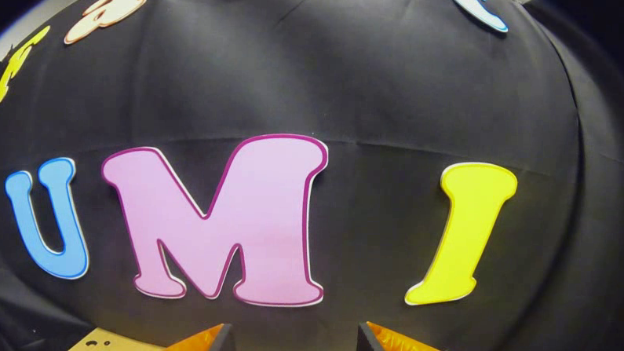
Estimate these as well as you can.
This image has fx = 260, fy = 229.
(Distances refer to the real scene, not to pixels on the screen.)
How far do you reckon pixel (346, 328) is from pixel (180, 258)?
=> 33 cm
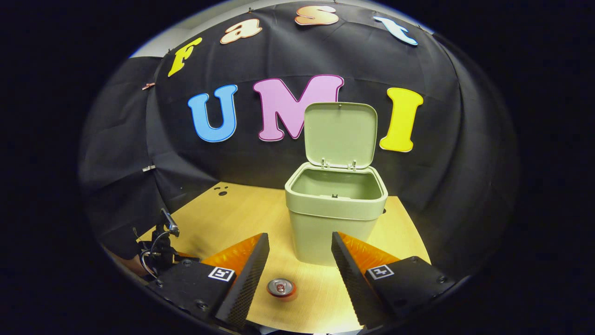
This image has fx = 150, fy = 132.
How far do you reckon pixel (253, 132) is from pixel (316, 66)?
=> 40 cm
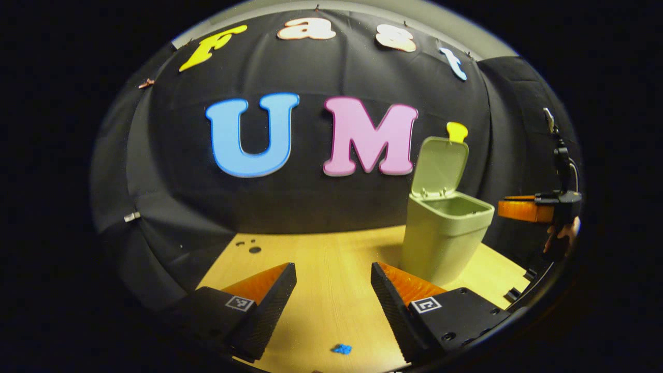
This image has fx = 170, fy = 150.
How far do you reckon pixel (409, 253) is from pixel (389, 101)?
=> 58 cm
